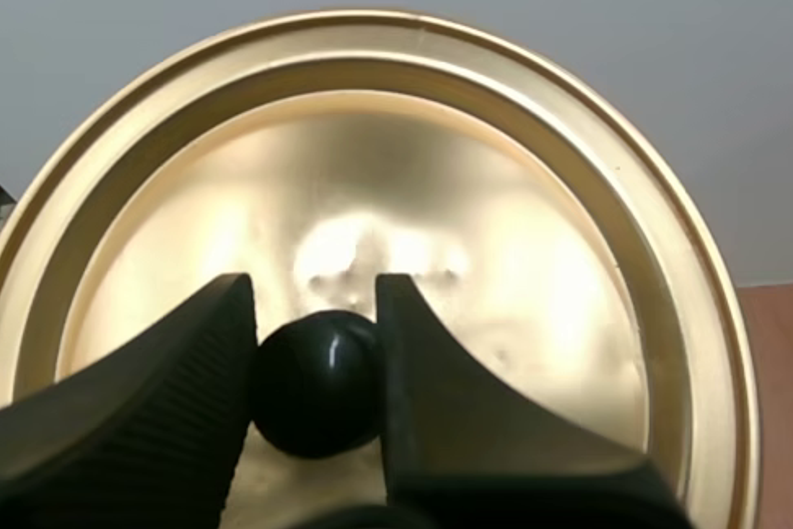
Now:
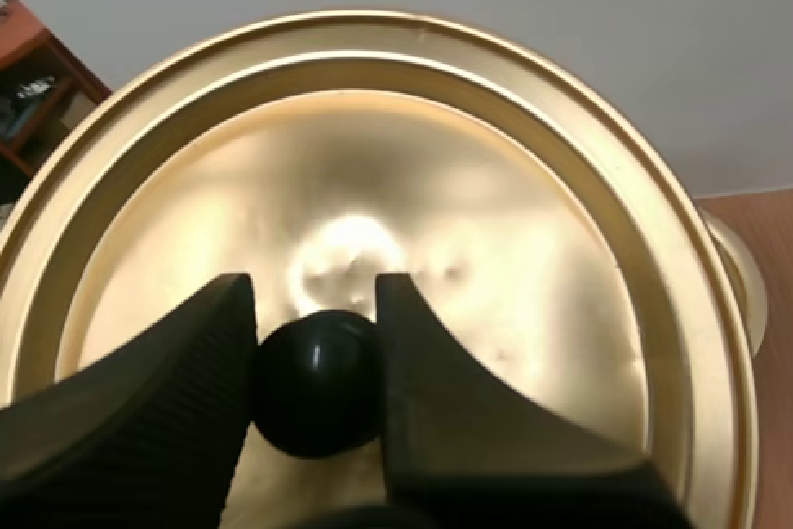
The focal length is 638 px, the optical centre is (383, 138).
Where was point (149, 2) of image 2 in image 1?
[63, 123]
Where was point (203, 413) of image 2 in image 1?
on the gripper
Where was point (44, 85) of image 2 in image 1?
out of view
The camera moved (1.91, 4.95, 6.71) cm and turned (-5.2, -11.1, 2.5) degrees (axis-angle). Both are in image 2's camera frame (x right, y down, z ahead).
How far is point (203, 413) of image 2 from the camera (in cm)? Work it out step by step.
In image 1: it moves with the camera, so can't triangulate
Depth: about 9.5 cm
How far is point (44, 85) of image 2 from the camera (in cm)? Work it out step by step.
In image 1: out of view, so can't triangulate
Depth: about 250.5 cm
